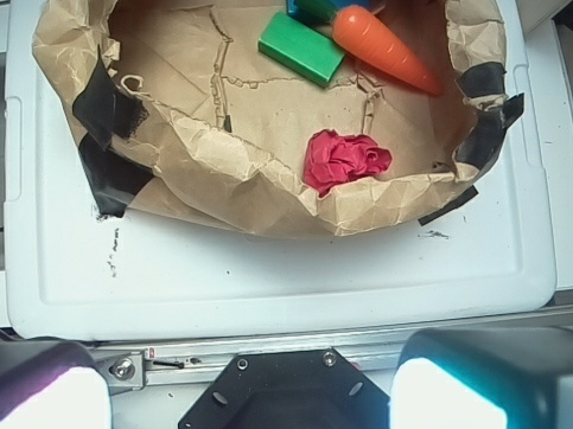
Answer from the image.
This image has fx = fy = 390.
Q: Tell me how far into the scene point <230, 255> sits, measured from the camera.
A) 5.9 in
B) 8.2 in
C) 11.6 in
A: C) 11.6 in
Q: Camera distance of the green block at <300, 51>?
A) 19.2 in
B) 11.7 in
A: B) 11.7 in
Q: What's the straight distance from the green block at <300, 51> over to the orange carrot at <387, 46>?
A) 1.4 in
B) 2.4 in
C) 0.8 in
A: B) 2.4 in
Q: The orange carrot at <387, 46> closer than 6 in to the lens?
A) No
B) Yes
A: A) No
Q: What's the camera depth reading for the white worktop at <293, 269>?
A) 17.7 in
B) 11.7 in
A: B) 11.7 in
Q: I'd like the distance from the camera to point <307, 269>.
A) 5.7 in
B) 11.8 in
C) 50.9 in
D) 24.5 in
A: B) 11.8 in
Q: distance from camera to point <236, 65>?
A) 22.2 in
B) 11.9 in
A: B) 11.9 in
